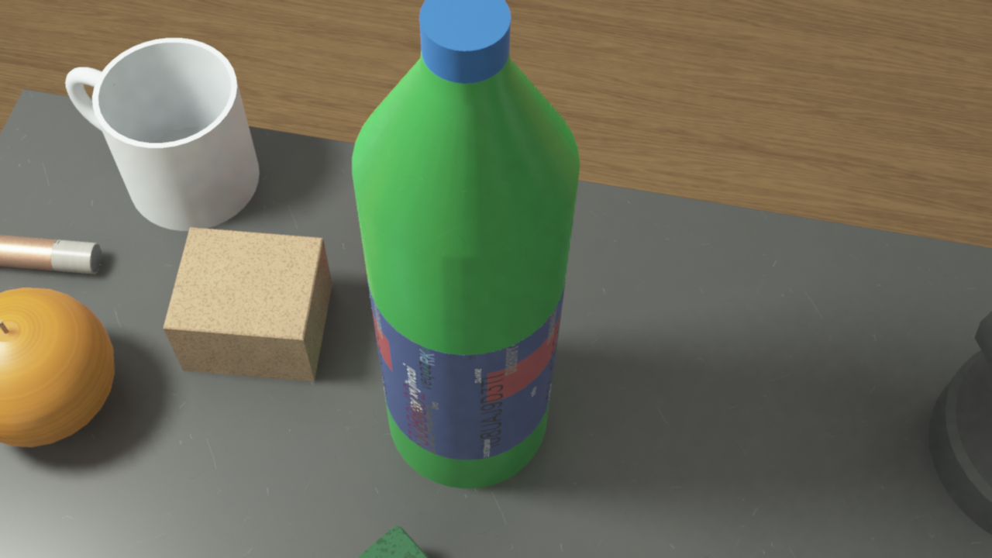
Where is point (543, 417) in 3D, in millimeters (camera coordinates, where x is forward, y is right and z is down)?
(611, 25, 72)

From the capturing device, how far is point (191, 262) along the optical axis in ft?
2.097

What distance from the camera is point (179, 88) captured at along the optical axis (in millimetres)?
715

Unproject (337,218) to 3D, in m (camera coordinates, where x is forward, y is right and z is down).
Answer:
(0.717, -0.097, -0.037)

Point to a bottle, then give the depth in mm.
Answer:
[466,247], 428 mm

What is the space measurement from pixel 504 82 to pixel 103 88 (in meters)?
0.352

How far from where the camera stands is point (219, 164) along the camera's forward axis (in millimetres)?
673

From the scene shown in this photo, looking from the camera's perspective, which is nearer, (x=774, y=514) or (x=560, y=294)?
(x=560, y=294)

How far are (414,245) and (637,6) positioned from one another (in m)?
1.702

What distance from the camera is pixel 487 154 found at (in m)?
0.410

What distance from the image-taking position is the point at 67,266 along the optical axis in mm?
682

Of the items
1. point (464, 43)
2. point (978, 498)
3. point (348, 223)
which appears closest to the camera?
point (464, 43)

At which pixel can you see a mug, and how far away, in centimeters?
(169, 110), 72.8 centimeters

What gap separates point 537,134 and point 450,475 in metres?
0.250

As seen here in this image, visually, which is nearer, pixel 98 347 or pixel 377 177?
pixel 377 177

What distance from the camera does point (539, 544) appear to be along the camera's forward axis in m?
0.613

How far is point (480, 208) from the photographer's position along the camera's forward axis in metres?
0.420

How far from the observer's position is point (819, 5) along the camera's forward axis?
6.738 ft

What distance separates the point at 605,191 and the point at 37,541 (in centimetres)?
38.2
